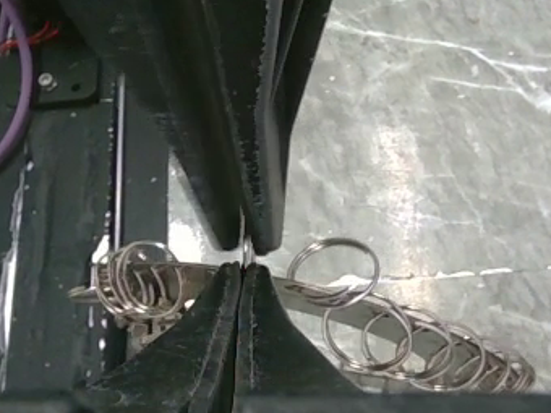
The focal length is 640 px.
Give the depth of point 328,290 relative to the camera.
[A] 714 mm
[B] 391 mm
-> [B]
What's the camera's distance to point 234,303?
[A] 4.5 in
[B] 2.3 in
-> [A]
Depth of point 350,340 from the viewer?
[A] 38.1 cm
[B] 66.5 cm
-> [A]
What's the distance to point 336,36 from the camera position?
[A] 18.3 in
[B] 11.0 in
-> [A]
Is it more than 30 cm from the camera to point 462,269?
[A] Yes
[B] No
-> [A]
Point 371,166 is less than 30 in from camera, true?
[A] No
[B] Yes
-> [B]
